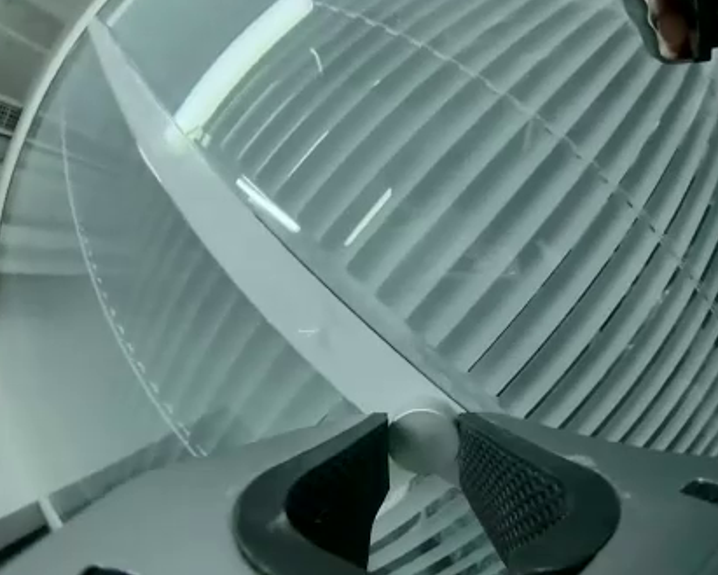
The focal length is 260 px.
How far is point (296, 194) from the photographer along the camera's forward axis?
0.17 meters

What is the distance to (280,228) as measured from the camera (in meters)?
0.17

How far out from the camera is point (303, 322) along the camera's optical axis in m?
0.14

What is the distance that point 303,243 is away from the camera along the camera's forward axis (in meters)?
0.17

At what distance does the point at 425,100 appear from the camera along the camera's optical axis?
151 mm

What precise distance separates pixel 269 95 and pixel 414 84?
0.11 meters

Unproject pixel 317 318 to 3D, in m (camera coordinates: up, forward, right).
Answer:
(-0.017, 0.142, -0.023)

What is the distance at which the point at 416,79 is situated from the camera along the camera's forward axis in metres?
0.15

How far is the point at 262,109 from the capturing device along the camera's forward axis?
17.8 cm

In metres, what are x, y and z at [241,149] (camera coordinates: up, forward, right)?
(0.100, 0.180, -0.089)

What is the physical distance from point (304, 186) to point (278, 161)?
29mm

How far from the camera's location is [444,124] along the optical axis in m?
0.15
